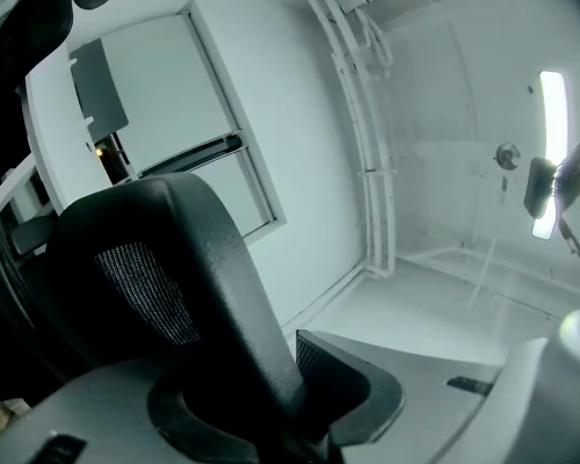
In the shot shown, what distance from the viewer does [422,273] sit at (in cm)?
216.3

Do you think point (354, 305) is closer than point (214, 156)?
No

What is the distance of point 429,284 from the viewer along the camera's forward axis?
6.460 ft

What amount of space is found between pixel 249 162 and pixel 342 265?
1.54 m

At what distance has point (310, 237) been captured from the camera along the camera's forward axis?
168.8cm

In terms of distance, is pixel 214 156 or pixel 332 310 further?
pixel 332 310

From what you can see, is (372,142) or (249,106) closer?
(249,106)

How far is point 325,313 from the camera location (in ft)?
6.53

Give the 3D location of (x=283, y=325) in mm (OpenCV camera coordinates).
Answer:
(-55, 990, 1716)

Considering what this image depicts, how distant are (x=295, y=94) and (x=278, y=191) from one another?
880 mm

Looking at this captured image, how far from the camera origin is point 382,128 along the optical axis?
1418 millimetres

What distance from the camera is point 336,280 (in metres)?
2.08

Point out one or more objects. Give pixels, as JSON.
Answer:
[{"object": "chair", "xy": [182, 283]}]

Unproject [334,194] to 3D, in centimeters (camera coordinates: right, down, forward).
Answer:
(45.8, -38.8, 178.4)

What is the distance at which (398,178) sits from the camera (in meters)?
2.08

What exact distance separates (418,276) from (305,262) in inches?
67.43

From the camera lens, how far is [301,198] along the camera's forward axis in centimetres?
154.4

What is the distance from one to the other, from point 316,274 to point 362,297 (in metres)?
0.81
